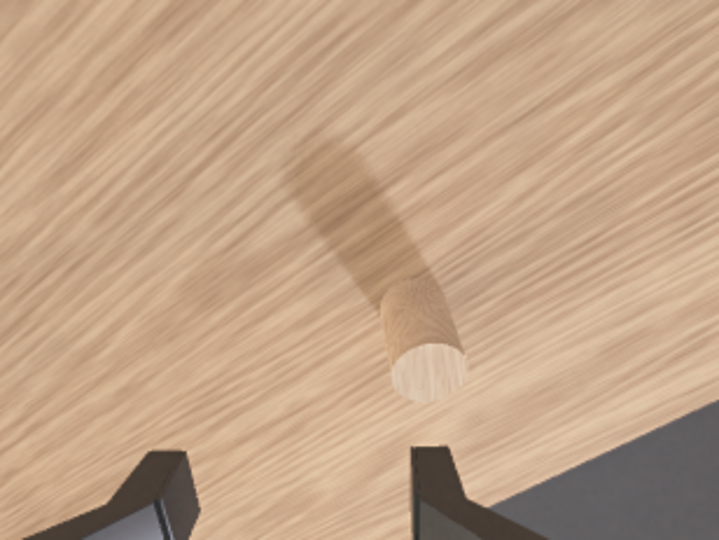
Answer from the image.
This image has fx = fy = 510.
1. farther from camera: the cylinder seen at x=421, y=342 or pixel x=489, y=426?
Pixel x=489, y=426.
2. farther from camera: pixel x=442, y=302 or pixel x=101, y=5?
Pixel x=442, y=302.
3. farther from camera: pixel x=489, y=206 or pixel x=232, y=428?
Pixel x=232, y=428.
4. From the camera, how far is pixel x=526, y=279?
Approx. 22.8 centimetres.
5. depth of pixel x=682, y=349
Approx. 25.5 centimetres.
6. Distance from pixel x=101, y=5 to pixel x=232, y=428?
Approx. 18.8 centimetres.
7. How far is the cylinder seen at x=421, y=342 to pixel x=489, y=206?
Approx. 6.4 centimetres.
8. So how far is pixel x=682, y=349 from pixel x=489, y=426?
Approx. 10.8 centimetres.
